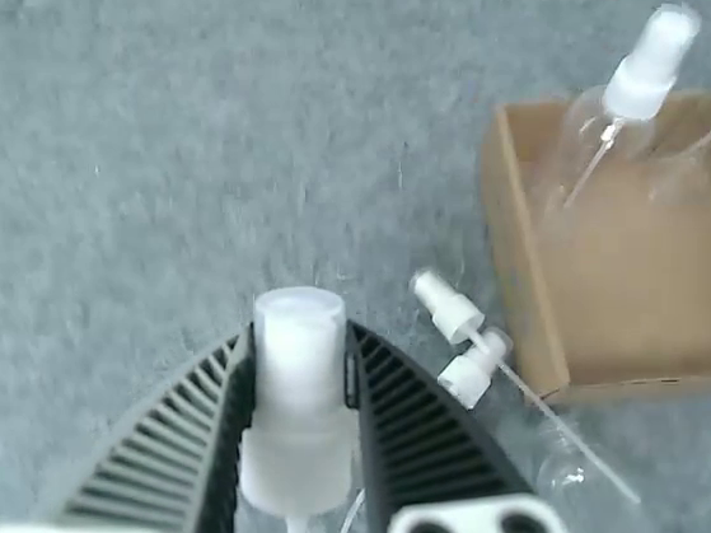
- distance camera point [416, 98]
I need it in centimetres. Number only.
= 39.8
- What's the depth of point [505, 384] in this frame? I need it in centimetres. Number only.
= 31.6
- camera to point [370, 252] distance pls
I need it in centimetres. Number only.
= 34.9
